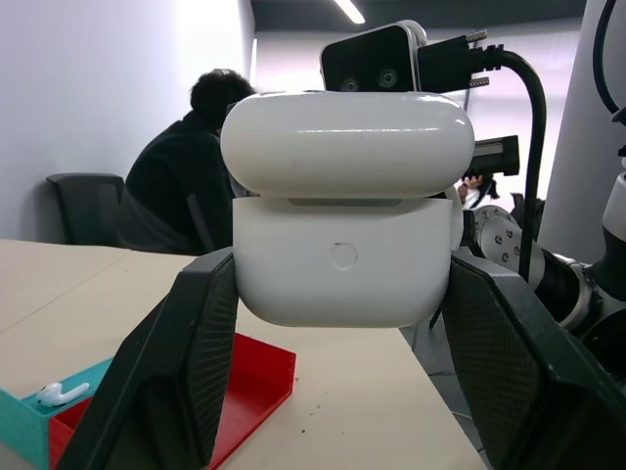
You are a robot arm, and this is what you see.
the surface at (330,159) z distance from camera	3.0 inches
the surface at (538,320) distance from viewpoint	2.5 inches
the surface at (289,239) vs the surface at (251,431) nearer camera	the surface at (289,239)
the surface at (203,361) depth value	2.6 inches
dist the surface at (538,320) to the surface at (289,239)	2.0 inches
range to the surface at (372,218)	3.4 inches
